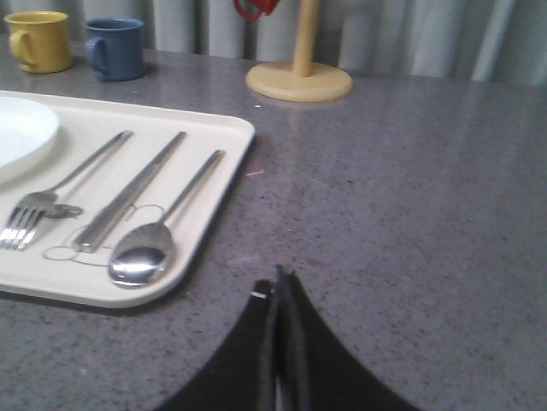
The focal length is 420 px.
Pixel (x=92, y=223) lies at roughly 12 inches from the camera.
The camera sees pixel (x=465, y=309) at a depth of 10 inches.
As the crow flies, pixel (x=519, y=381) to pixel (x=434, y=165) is 9 inches.
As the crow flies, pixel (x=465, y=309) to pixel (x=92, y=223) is 10 inches.
